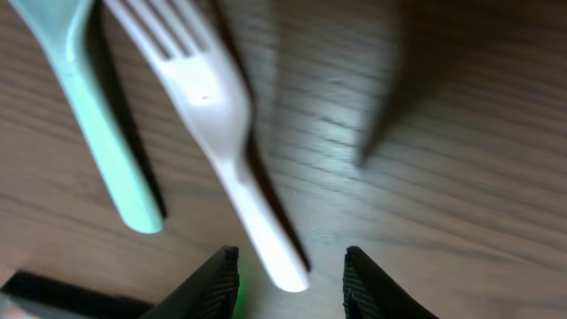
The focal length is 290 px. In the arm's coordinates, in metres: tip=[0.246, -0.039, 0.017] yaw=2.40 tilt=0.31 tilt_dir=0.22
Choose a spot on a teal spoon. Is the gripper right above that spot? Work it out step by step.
Teal spoon: pixel (56, 18)
Spot straight below the gripper: (296, 193)
Error right in the picture ≈ -0.069 m
Error up in the picture ≈ 0.065 m
Picture right, in the arm's axes = (cos(yaw), sin(yaw)) = (cos(2.40), sin(2.40)) = (-0.737, 0.675)
Picture up, in the arm's axes = (-sin(yaw), cos(yaw)) = (-0.675, -0.737)
Move = error right · picture right + error up · picture up = -0.069 · (-0.737, 0.675) + 0.065 · (-0.675, -0.737) = (0.007, -0.094) m
New position = tip + move = (0.246, -0.039) + (0.007, -0.094) = (0.253, -0.133) m
Length of the move = √(0.007² + (-0.094)²) = 0.094 m
Lined up (within 0.02 m)? 0.094 ≥ 0.02, so no
